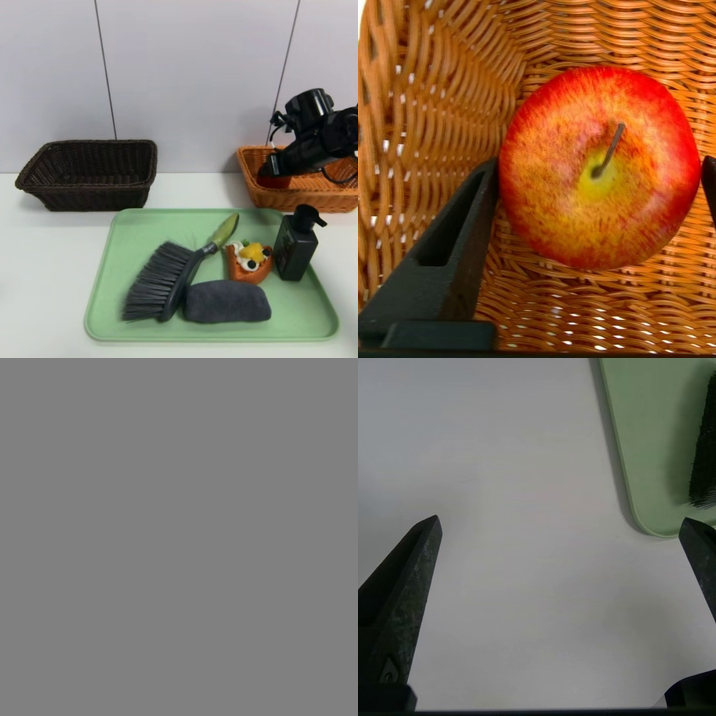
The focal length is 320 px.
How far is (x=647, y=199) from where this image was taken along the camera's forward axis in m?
0.105

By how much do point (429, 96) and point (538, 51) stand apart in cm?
7.4

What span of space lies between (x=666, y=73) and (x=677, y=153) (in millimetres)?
86

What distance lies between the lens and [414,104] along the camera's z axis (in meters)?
0.119

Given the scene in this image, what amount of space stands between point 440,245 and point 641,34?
5.17 inches

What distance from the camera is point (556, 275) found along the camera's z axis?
0.177 meters

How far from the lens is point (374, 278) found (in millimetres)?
113

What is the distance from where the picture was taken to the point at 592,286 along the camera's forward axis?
17.5cm

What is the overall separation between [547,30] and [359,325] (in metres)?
0.146

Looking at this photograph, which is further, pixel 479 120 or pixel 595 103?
pixel 479 120

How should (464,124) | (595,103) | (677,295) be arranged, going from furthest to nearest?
(677,295), (464,124), (595,103)

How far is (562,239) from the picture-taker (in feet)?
0.367

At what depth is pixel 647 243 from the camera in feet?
0.360

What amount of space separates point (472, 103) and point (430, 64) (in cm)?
3.0

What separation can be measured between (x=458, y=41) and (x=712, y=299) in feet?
0.594

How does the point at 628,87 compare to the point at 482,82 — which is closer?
the point at 628,87

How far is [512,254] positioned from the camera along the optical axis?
0.592ft

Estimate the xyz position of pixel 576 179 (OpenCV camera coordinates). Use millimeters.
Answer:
(13, 0, 108)

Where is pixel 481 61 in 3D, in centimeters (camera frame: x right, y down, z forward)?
(-2.5, -5.3, 15.0)

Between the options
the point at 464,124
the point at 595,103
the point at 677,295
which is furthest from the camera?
the point at 677,295

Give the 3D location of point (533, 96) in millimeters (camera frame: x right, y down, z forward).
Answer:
(-1, -29, 115)

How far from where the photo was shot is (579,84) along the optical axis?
10.8 cm

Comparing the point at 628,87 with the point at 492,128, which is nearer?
the point at 628,87
